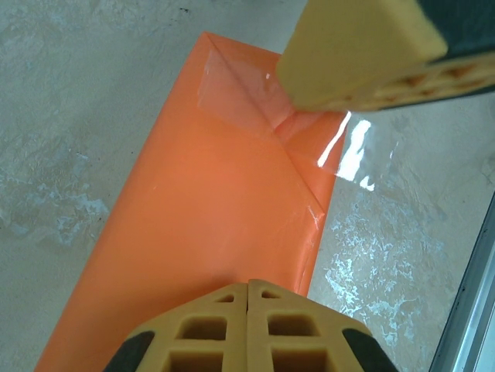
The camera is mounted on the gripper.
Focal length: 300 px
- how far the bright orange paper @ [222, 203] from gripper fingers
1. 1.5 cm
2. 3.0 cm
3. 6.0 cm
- 2
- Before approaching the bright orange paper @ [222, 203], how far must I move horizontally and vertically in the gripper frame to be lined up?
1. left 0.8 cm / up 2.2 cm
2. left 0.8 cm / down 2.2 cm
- 1
